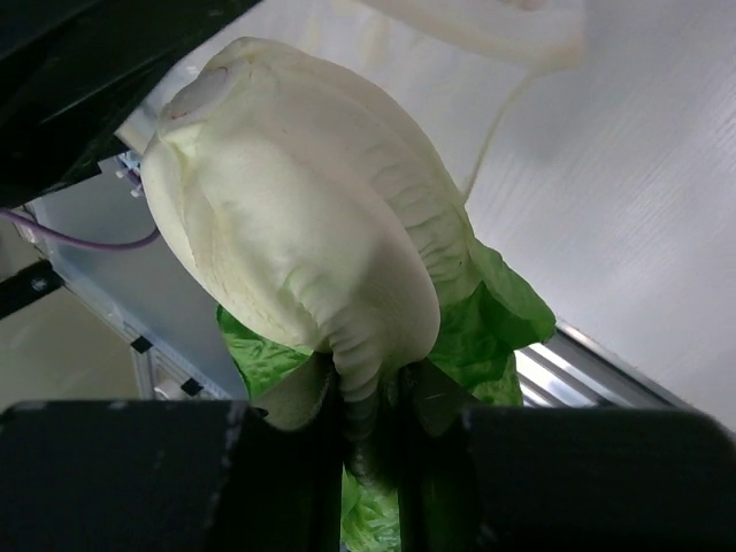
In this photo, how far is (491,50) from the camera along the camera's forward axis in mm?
272

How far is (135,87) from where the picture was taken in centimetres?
11.8

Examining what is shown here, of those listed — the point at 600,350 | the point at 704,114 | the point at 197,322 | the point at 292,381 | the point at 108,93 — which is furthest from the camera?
the point at 197,322

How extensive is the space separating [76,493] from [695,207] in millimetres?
316

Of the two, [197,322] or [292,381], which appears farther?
[197,322]

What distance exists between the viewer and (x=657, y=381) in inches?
13.10

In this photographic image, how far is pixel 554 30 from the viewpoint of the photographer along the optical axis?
24.9 centimetres

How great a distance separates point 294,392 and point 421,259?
51 mm

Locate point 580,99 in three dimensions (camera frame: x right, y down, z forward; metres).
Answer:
(0.124, -0.100, 0.261)

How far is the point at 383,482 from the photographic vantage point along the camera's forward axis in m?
0.11

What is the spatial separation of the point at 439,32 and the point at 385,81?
5.2cm

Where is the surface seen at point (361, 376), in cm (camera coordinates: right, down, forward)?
(-0.3, 2.6, 10.3)

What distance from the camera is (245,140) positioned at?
0.333ft

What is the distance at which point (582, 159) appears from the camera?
278mm

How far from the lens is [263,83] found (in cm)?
10.6

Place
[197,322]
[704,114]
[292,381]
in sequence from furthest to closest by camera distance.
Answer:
[197,322] → [704,114] → [292,381]

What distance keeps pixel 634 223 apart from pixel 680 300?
65 millimetres

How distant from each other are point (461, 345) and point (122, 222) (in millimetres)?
625

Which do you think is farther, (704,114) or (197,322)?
(197,322)

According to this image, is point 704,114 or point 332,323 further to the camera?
point 704,114

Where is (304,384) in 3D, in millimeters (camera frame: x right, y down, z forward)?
(-15, 25, 92)

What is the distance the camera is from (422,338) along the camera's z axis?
0.11 m

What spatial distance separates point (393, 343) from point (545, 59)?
0.747 feet
